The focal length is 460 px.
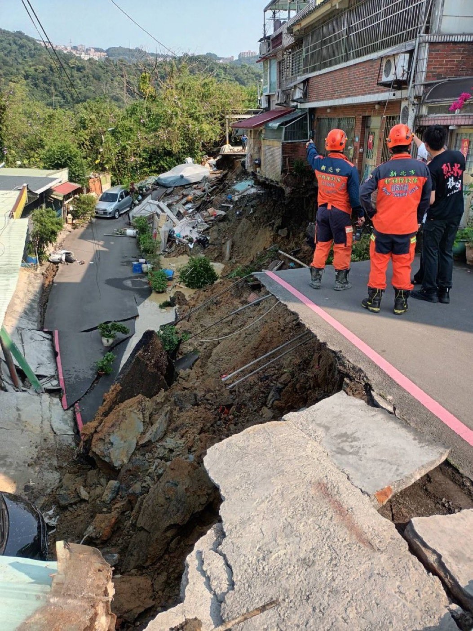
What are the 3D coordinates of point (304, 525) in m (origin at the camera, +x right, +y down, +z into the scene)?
(0.40, 1.24, 2.71)

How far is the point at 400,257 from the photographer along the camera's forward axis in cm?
544

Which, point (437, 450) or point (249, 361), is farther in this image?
point (249, 361)

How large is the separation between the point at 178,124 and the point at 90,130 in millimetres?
6716

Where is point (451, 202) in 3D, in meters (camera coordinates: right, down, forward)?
(2.76, -1.45, 5.91)

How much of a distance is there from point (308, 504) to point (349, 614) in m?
0.67

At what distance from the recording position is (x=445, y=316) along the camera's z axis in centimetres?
559

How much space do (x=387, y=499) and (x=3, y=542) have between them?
369cm

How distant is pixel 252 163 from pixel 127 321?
11061mm

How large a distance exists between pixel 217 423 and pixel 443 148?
15.0 ft

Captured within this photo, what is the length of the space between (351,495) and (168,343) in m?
8.98

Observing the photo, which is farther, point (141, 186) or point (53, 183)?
point (141, 186)

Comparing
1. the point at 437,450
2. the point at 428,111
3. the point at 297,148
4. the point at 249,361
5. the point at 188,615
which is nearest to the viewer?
the point at 188,615

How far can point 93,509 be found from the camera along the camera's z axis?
19.9 feet

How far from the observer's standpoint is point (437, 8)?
28.1 ft

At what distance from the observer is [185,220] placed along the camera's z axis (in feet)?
80.7

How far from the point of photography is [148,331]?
10.1 metres

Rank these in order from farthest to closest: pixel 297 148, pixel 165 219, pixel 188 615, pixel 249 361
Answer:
pixel 165 219, pixel 297 148, pixel 249 361, pixel 188 615

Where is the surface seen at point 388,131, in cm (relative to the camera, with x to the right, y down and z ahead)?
(377, -456, 1140)

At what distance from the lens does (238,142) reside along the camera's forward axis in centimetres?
3944

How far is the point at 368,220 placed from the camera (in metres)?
10.3

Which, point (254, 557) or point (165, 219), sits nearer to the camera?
point (254, 557)

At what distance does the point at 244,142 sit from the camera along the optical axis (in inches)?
1505
